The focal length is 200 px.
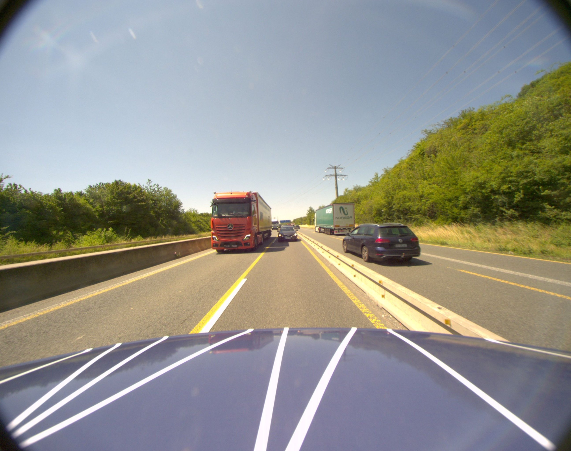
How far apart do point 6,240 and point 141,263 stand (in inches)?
1080

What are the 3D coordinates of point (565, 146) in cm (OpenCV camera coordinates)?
(1380, -400, 993)

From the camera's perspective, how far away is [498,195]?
12026mm

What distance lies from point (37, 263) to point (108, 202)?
2377 cm

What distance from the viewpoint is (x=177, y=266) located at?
9.11 m

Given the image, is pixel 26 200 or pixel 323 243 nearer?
pixel 323 243

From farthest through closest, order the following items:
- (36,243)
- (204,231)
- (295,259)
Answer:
(204,231)
(36,243)
(295,259)

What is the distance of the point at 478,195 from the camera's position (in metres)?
12.3

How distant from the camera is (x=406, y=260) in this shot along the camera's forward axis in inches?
199

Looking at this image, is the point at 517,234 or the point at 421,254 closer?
the point at 421,254

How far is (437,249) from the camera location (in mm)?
4805

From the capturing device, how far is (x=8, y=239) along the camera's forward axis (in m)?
20.0

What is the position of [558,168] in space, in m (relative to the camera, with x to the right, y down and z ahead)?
(12.24, -2.65, 9.01)

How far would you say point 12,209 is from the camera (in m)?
22.7

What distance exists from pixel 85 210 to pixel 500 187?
47.9m

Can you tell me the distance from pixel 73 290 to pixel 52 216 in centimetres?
3442

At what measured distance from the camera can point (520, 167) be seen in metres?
10.3

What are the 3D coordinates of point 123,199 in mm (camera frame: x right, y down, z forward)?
(-30941, -5338, 37973)

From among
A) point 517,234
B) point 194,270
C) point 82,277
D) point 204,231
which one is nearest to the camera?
point 82,277

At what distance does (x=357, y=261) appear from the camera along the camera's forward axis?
837 cm

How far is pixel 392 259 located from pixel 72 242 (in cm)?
3747

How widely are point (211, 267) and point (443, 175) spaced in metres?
18.0

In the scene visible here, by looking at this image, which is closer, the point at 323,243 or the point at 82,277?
the point at 82,277
